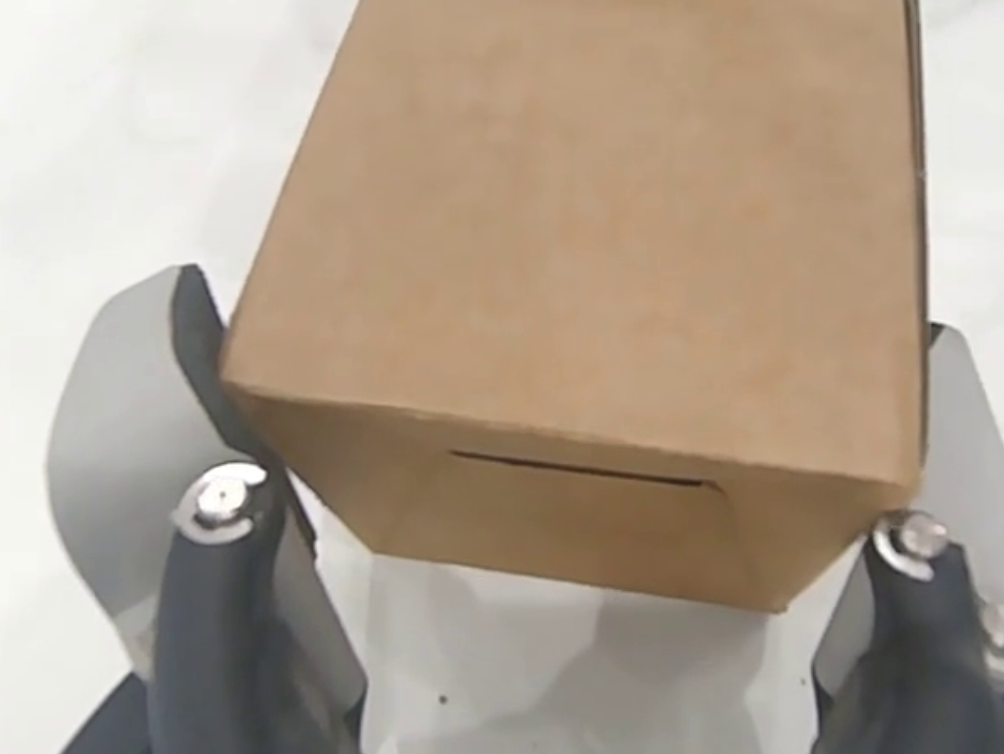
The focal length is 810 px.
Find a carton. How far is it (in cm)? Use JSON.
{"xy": [601, 277], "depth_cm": 9.5}
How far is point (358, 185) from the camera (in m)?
0.10
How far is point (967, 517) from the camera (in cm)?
9.3
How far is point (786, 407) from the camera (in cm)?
8.8
